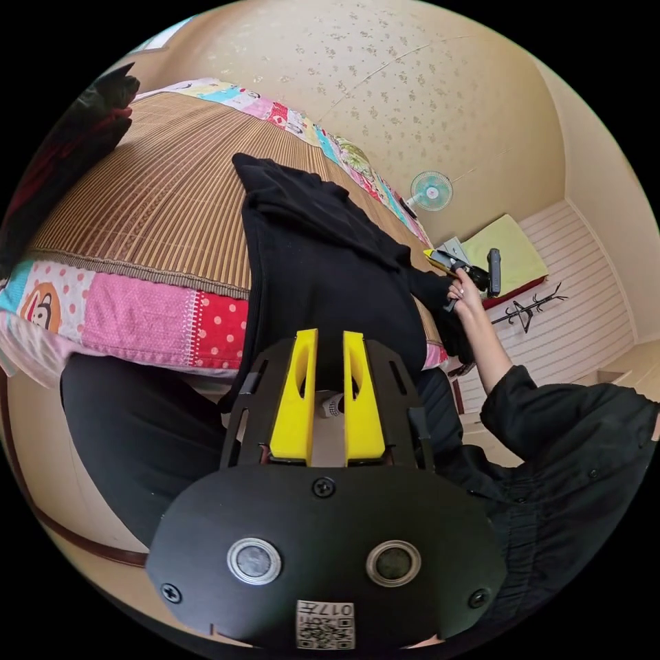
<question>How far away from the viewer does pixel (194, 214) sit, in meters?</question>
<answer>0.202 meters</answer>
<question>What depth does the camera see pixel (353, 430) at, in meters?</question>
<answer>0.069 meters</answer>
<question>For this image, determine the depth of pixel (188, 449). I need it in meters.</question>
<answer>0.135 meters</answer>
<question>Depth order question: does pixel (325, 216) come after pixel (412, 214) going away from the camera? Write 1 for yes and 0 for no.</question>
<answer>0</answer>
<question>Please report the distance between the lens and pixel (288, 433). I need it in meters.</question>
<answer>0.066 meters</answer>
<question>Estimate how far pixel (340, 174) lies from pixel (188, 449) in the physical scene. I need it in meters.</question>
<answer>1.025 meters</answer>
